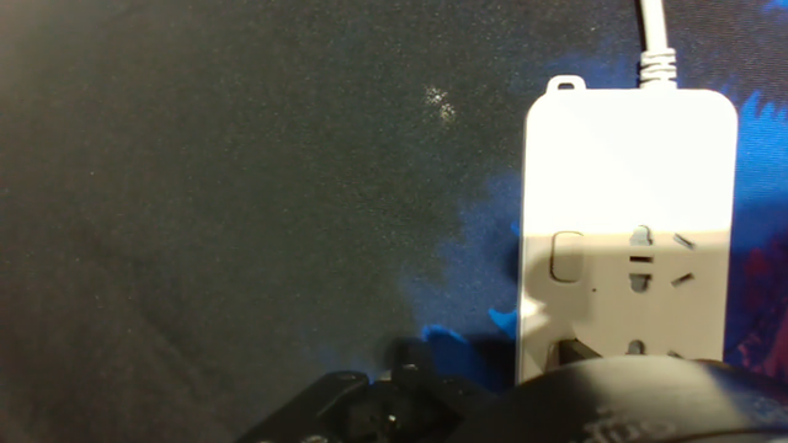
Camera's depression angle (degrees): 80 deg
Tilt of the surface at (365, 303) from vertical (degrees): 90 deg
